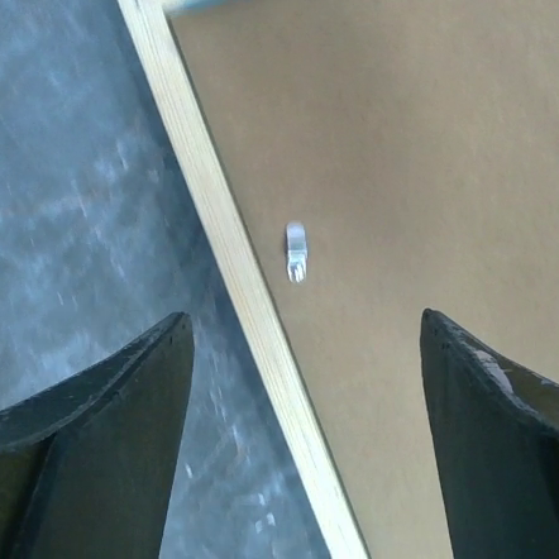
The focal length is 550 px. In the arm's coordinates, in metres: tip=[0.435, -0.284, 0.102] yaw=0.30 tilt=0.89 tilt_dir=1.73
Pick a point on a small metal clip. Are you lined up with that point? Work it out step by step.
Small metal clip: pixel (294, 230)
Going straight down, the gripper lands at: (276, 302)
Gap right in the image: about 0.007 m
Gap up in the image: about 0.029 m
Image right, in the arm's axes = (cos(yaw), sin(yaw)) = (cos(0.30), sin(0.30)) = (0.955, 0.296)
Image up, in the arm's axes = (-sin(yaw), cos(yaw)) = (-0.296, 0.955)
Move = gap right * image right + gap up * image up = 0.007 * (0.955, 0.296) + 0.029 * (-0.296, 0.955) = (-0.002, 0.030) m
Goal = tip + move = (0.435, -0.284) + (-0.002, 0.030) = (0.433, -0.254) m
Length of the move = sqrt((-0.002)^2 + 0.030^2) = 0.030 m
Lined up (within 0.02 m)? 0.030 >= 0.02, so no
